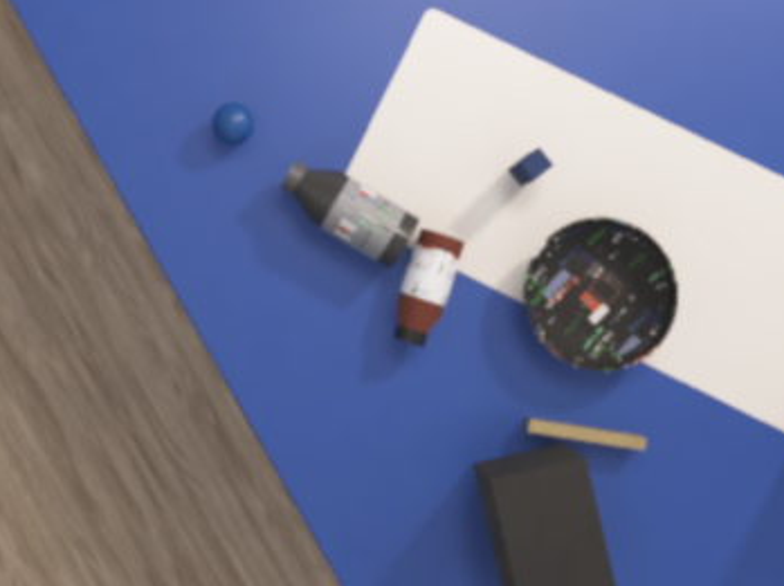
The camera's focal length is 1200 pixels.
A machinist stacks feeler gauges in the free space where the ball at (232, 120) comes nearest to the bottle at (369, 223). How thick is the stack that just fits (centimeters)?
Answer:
Around 5 cm
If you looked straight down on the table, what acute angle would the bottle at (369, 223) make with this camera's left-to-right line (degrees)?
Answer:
Around 31 deg
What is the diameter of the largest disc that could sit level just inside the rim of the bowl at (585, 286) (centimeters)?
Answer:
Around 14 cm
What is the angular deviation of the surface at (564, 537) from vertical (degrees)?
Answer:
Around 90 deg
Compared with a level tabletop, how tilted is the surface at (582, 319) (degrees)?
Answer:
Around 0 deg
